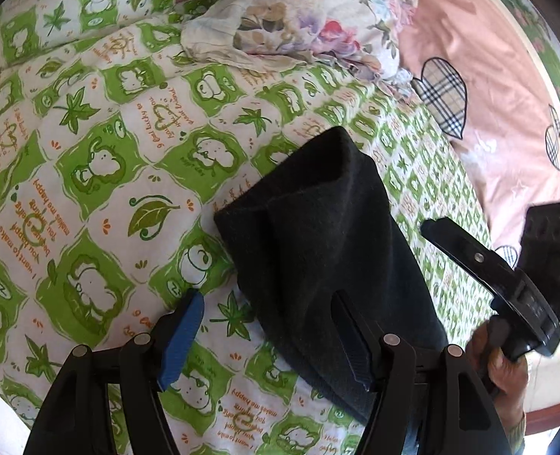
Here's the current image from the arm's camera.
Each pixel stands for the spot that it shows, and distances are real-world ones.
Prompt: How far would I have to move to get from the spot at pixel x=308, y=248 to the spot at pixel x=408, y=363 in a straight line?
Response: About 0.07 metres.

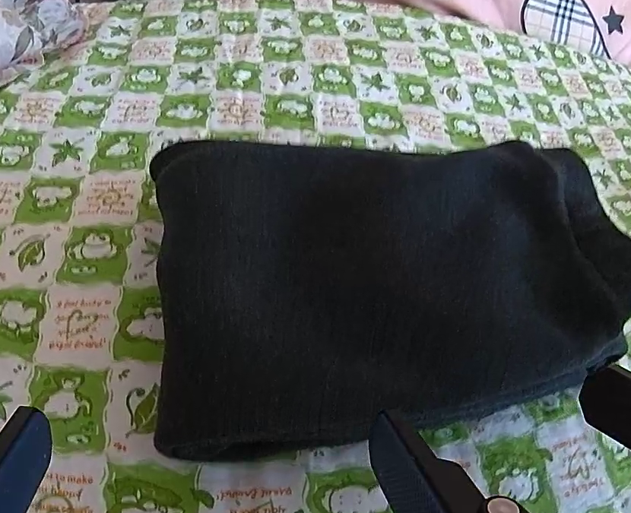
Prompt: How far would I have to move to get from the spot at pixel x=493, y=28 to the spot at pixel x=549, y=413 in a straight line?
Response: About 0.47 metres.

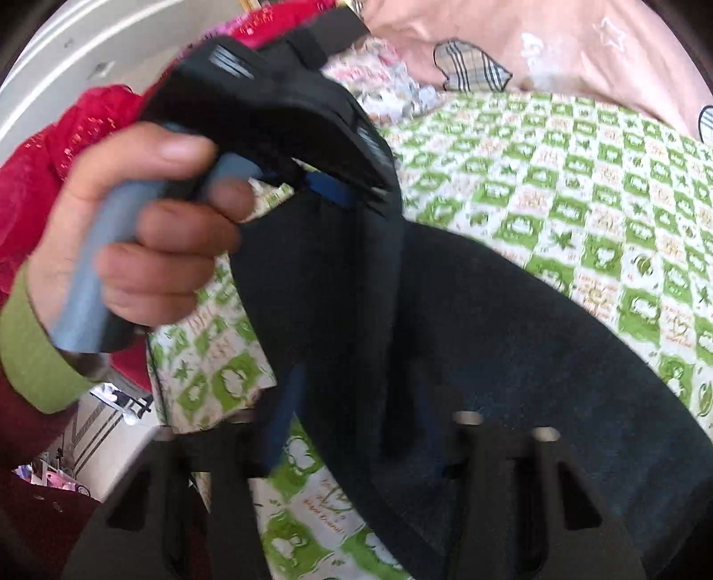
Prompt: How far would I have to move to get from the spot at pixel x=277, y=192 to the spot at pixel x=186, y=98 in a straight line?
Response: About 0.37 metres.

